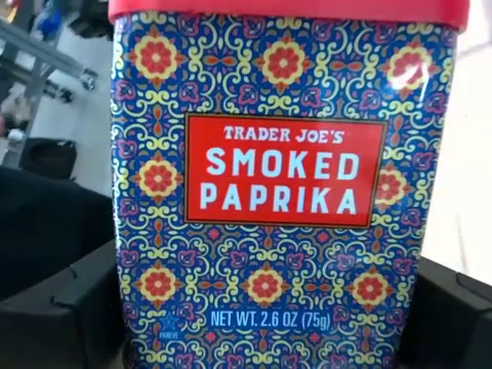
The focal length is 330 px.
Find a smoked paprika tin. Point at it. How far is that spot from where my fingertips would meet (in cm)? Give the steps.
Where the fingertips would meet: pixel (254, 243), depth ≈ 10.9 cm
Smoked paprika tin: pixel (281, 95), depth ≈ 5.8 cm
Ahead = object depth - fingertip depth = 5.8 - 10.9 = -5.1 cm
Right of the fingertips ≈ 0.0 cm
Down from the fingertips ≈ -3.4 cm
Straight-line distance = sqrt(ahead^2 + right^2 + down^2) = sqrt((-5.1)^2 + 0.0^2 + (-3.4)^2) = 6.1 cm
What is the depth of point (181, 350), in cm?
6.9
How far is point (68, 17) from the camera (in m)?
0.625
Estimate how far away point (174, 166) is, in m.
0.062
